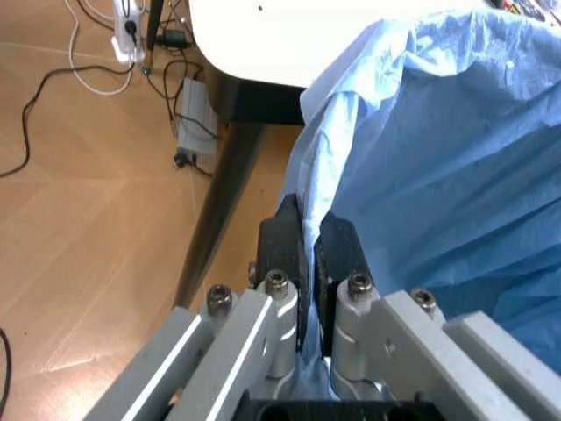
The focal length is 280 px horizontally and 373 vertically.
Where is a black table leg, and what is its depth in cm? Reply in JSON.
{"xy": [240, 151], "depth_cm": 35.2}
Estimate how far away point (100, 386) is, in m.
0.70
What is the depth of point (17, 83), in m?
0.89
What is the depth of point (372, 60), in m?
0.12
